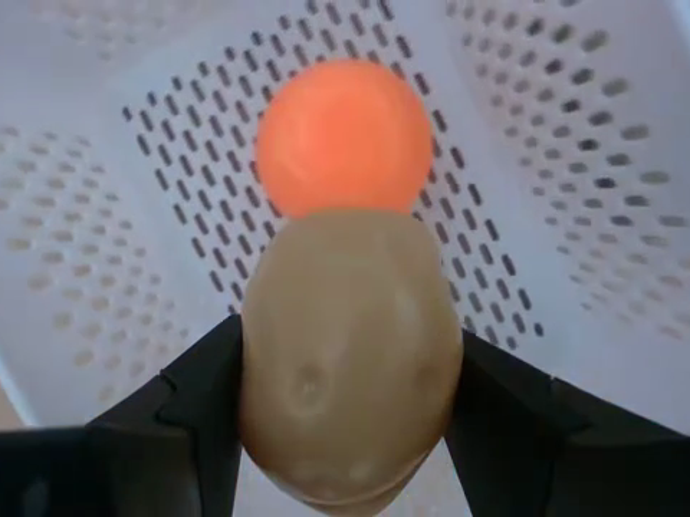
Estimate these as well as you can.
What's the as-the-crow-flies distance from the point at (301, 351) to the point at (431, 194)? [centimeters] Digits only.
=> 10.6
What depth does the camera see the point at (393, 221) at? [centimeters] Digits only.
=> 8.4
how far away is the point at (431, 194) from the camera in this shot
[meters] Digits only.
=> 0.165
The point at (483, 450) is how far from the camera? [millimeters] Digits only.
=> 81
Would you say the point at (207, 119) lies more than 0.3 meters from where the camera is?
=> no
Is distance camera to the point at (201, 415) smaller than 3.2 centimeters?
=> no
